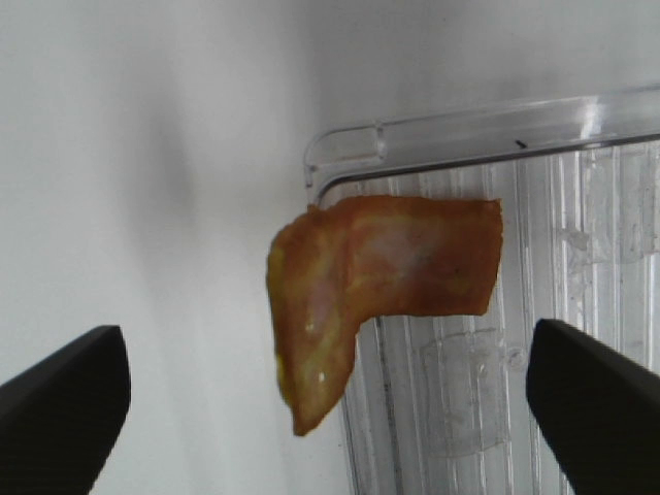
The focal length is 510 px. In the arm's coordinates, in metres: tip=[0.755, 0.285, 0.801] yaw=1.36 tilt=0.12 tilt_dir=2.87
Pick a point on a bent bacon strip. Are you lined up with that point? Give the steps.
Bent bacon strip: pixel (383, 268)
Going straight down, the gripper lands at: (327, 358)
Offset right in the picture: about 0.021 m
Offset up in the picture: about 0.002 m
Picture right, in the arm's axes = (cos(yaw), sin(yaw)) = (cos(1.36), sin(1.36)) = (0.209, 0.978)
Picture up, in the arm's axes = (-sin(yaw), cos(yaw)) = (-0.978, 0.209)
Move = offset right * picture right + offset up * picture up = 0.021 * (0.209, 0.978) + 0.002 * (-0.978, 0.209) = (0.002, 0.021) m
Target = tip + move = (0.755, 0.285) + (0.002, 0.021) = (0.757, 0.306) m
Length of the move = sqrt(0.002^2 + 0.021^2) = 0.021 m
Lined up (within 0.02 m)? 0.021 >= 0.02, so no
